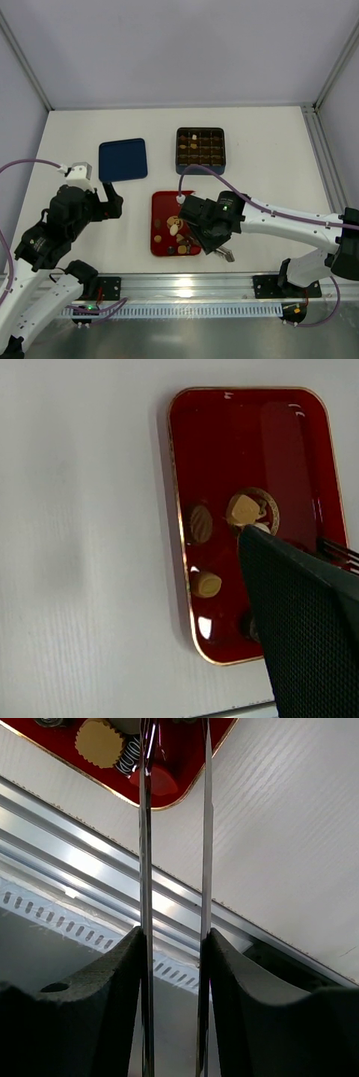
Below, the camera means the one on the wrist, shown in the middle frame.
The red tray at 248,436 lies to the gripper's right.
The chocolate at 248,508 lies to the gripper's right.
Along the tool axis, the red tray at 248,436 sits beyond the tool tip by 21.2 centimeters.
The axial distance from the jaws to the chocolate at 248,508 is 14.5 centimeters.
